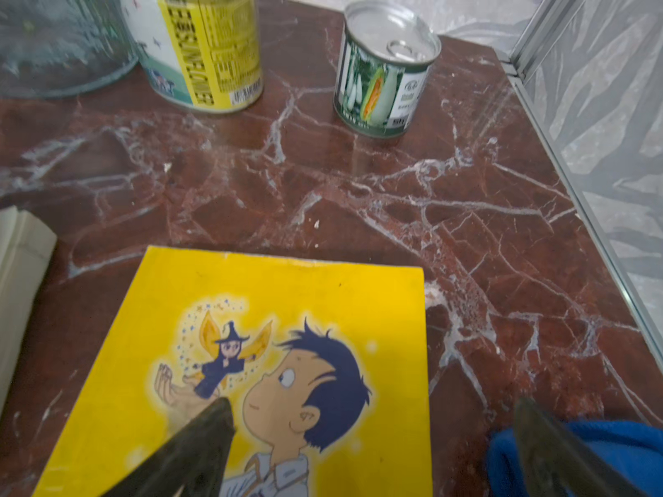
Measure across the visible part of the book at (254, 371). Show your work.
True size: about 14.9 cm
Opposite edges: (90, 371), (427, 371)
Size in the image = 427 - 90 = 337 px
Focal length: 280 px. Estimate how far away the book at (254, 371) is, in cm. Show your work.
Distance from the camera = focal length * true size / size in the image = 280 * 14.9 / 337 = 12.4 cm
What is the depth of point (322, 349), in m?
0.137
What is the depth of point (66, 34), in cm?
17.6
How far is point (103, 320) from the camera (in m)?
0.136
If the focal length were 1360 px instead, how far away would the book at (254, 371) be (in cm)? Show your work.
Distance from the camera = focal length * true size / size in the image = 1360 * 14.9 / 337 = 60.1 cm
